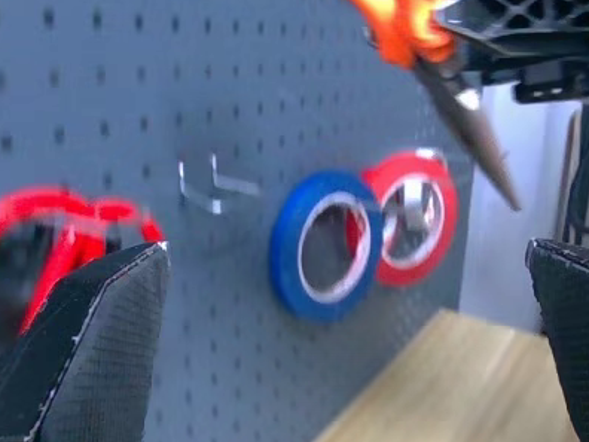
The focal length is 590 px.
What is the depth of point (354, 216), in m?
0.46
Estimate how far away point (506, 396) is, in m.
0.58
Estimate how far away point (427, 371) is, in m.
0.62
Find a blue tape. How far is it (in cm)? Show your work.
Pixel: (323, 191)
Edges: (321, 321), (330, 172)
Size in pixels = √((330 − 321)² + (321 − 172)²) = 149 px
Actual size ≈ 11.4 cm
Depth = focal length × actual size ÷ size in pixels = 590 × 11.4 ÷ 149 = 45.1 cm
